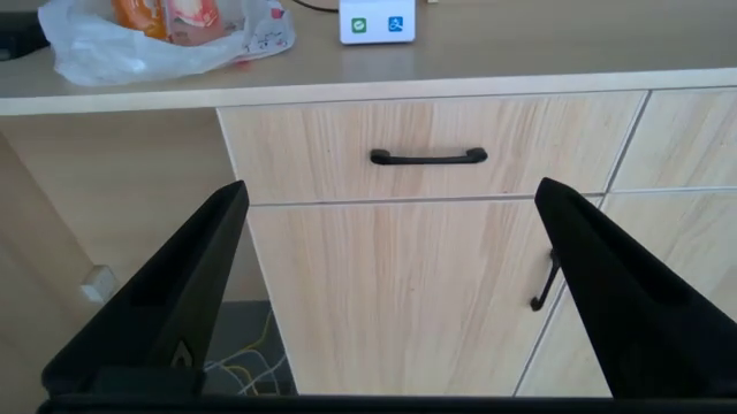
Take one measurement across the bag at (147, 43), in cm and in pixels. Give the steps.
Real span ≈ 23.2 cm
Edge pixels: (51, 43), (293, 43)
Span in the image = 293 − 51 = 242 px
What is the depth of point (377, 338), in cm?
65.8
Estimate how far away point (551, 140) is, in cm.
41.3
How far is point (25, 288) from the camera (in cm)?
96.6
